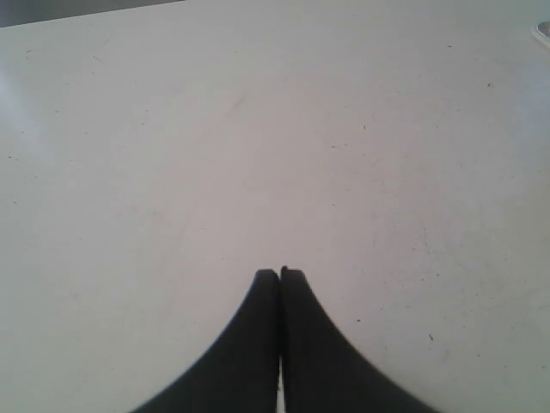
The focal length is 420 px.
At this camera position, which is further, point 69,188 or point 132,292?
point 69,188

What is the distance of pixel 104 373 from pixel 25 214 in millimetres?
158

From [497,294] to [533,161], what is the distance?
13.5cm

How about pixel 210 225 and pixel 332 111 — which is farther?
pixel 332 111

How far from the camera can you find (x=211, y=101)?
0.429m

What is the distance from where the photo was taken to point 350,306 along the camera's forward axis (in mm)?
244

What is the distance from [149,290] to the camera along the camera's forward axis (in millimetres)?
263

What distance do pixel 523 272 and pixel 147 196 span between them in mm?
260

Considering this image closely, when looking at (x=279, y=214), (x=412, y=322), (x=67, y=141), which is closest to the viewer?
(x=412, y=322)

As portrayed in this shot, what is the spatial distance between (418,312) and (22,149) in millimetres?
359

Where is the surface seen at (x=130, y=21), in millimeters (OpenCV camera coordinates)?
(-201, -233, 599)

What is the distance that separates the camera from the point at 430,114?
382mm

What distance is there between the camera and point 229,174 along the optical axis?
0.341 m

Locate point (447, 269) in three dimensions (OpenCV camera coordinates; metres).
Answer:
(0.105, 0.050, 0.258)

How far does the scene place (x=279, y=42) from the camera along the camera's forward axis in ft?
1.696

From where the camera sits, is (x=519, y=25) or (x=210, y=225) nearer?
(x=210, y=225)

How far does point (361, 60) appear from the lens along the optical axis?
0.468m

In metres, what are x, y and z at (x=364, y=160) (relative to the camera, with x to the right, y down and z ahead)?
(0.074, -0.022, 0.341)

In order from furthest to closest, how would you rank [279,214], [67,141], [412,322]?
[67,141] > [279,214] > [412,322]

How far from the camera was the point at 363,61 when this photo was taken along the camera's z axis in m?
0.466

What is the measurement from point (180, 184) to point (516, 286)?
239mm

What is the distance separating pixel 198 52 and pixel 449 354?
1.399 feet

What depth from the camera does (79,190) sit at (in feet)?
1.111
